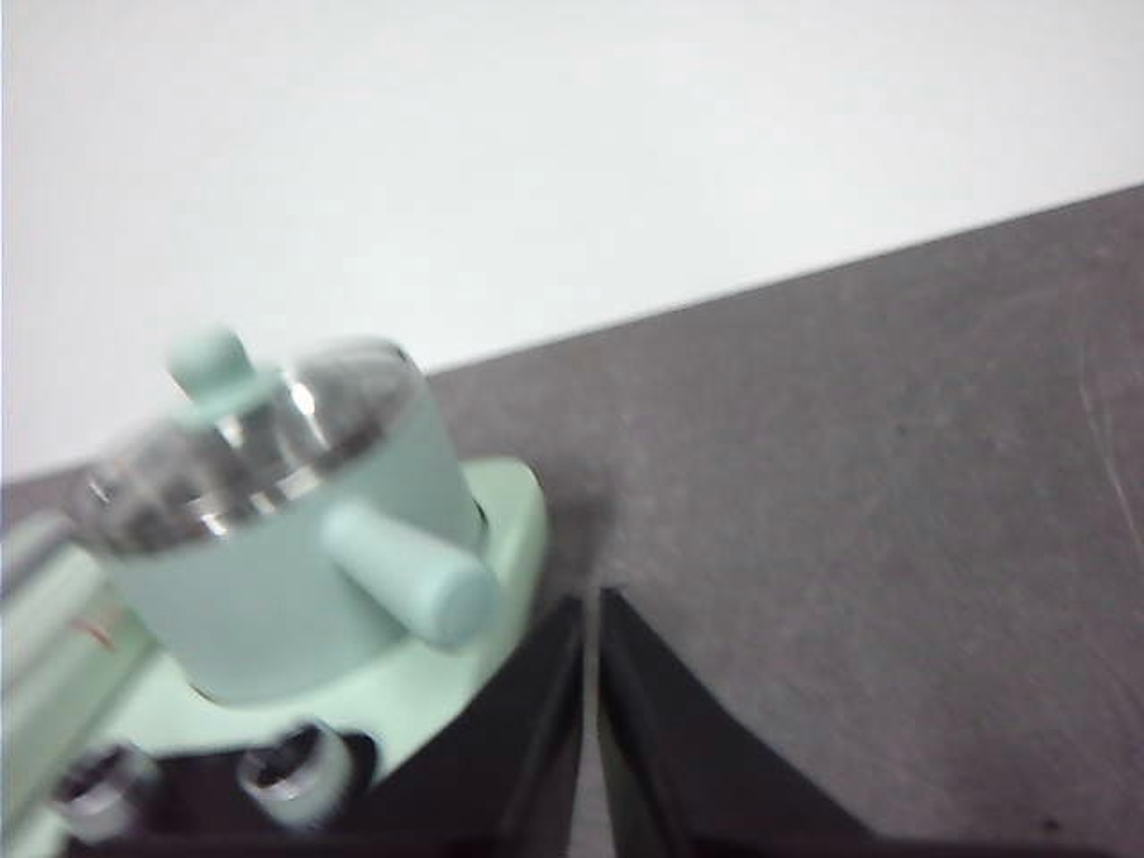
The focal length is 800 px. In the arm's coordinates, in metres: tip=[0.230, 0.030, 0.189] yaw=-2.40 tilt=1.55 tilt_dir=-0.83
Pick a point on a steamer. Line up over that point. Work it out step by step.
Steamer: pixel (286, 555)
Going straight down, the gripper lands: below the image
Gap right in the image ≈ -0.137 m
Gap up in the image ≈ 0.163 m
Image right, in the arm's axes = (cos(yaw), sin(yaw)) = (cos(-2.40), sin(-2.40)) = (-0.737, -0.675)
Image up, in the arm's axes = (-sin(yaw), cos(yaw)) = (0.675, -0.737)
Move = gap right × image right + gap up × image up = -0.137 × (-0.737, -0.675) + 0.163 × (0.675, -0.737) = (0.211, -0.028) m
New position = tip + move = (0.230, 0.030) + (0.211, -0.028) = (0.441, 0.002) m
Length of the move = √(0.211² + (-0.028)²) = 0.213 m
Lined up before the move (within 0.02 m)? 0.213 ≥ 0.02, so no
